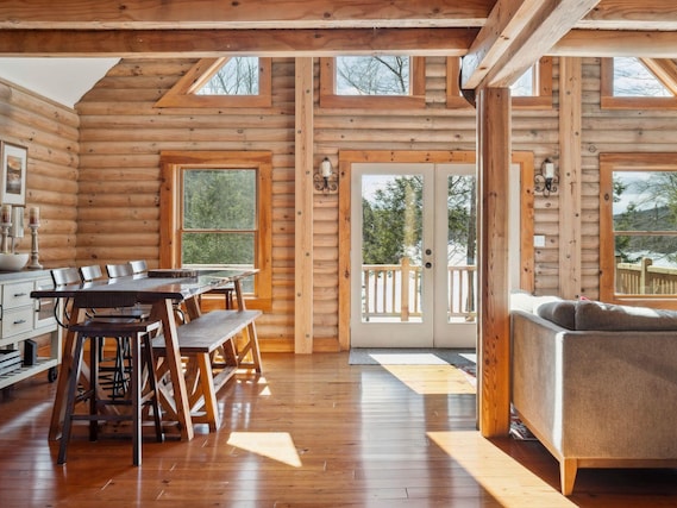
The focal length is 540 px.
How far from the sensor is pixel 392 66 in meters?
6.14

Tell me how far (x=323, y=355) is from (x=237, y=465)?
2.94m

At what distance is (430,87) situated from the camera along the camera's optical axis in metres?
6.08

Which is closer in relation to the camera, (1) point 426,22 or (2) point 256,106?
(1) point 426,22

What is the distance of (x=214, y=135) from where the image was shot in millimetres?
6076

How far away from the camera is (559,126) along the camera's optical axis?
6020 millimetres

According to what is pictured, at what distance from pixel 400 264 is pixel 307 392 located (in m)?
2.25

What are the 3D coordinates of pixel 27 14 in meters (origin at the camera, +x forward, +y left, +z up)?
(3.13, 1.76, 1.36)

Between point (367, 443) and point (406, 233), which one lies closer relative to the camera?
point (367, 443)

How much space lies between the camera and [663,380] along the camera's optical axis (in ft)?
8.29

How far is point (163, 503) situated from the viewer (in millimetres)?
2502

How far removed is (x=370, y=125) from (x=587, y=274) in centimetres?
296

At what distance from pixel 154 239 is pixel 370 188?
8.18ft

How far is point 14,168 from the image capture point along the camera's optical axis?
16.4ft

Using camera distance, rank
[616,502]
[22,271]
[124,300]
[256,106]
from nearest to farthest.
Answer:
[616,502], [124,300], [22,271], [256,106]

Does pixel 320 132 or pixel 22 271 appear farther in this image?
pixel 320 132

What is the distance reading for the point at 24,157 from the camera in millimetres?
5139

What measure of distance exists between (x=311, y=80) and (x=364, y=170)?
1143 mm

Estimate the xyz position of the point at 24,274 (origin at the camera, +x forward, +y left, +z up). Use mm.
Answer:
(4191, 2388, -154)

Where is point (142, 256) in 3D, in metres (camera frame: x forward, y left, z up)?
(6.12, 2.19, -0.03)

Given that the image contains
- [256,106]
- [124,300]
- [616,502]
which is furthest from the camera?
[256,106]

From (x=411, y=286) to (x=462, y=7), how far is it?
140 inches

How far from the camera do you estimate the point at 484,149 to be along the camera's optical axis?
341 centimetres
